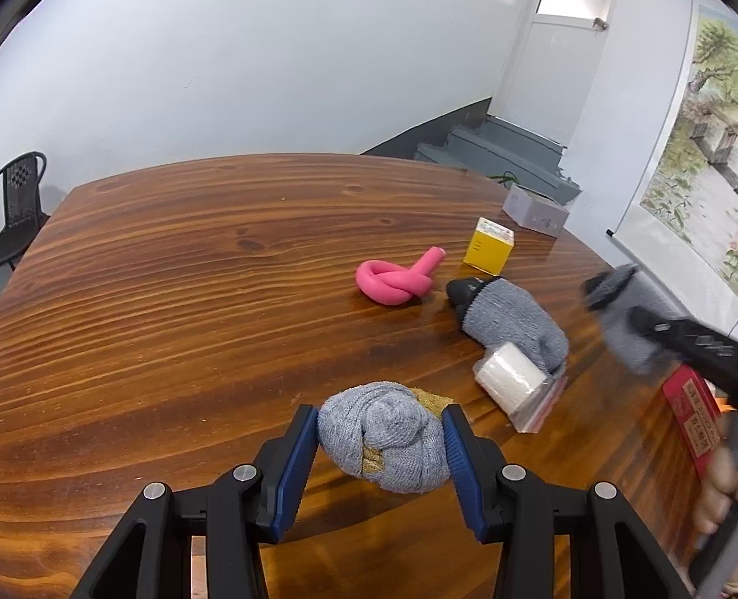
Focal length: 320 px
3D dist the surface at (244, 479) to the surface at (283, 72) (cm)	177.7
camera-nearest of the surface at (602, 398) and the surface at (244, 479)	surface at (244, 479)
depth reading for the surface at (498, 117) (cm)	179.4
